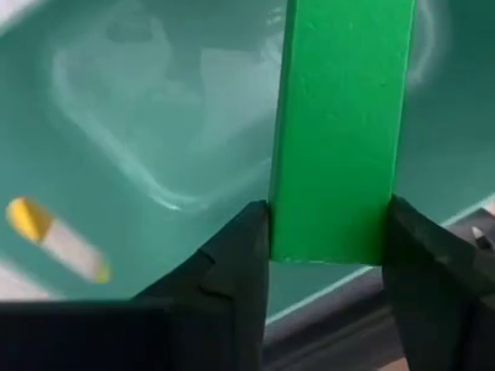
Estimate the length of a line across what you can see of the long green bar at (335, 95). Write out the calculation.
Actual size ≈ 2.8 cm
Edge pixels: (279, 90), (402, 102)
Size in the image = √((402 − 279)² + (102 − 90)²) = 124 px
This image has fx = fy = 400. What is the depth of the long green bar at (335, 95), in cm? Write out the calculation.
Depth = focal length × actual size ÷ size in the image = 400 × 2.8 ÷ 124 = 9.0 cm
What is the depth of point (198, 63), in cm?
19.0
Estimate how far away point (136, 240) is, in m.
0.195
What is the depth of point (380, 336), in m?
0.303
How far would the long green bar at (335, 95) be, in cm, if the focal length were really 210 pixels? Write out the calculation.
Depth = focal length × actual size ÷ size in the image = 210 × 2.8 ÷ 124 = 4.7 cm
